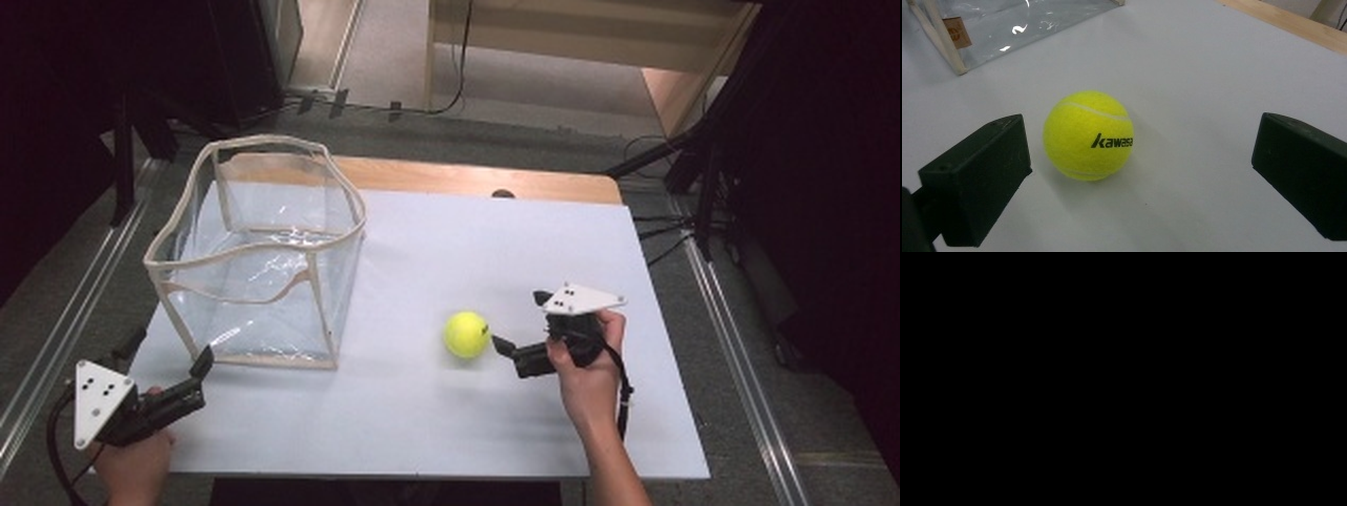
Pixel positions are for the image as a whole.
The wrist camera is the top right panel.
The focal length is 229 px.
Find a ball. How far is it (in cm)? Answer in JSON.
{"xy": [1088, 135], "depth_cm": 14.3}
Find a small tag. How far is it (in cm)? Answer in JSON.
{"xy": [956, 32], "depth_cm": 23.8}
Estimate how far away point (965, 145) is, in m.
0.07
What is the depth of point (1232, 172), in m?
0.19
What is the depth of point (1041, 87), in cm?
24.9
